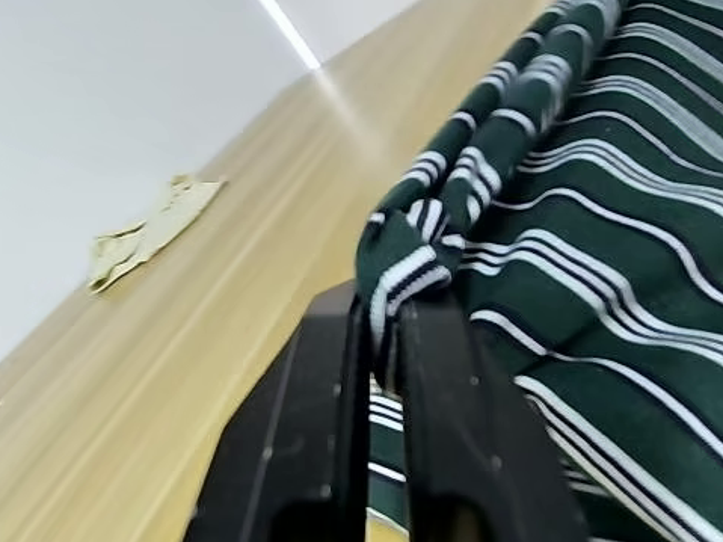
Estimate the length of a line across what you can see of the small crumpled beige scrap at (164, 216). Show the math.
Physical size ≈ 21.9 cm
Endpoints: (88, 277), (209, 181)
Size in the image = sqrt((209 - 88)^2 + (277 - 181)^2) = 154 px
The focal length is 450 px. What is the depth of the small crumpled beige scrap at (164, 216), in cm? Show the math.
Depth = focal length * physical size / size in the image = 450 * 21.9 / 154 = 64.0 cm
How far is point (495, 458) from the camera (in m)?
0.06
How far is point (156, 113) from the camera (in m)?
0.78
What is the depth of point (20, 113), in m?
0.64
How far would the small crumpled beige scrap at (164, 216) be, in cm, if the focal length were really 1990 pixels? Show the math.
Depth = focal length * physical size / size in the image = 1990 * 21.9 / 154 = 283.0 cm
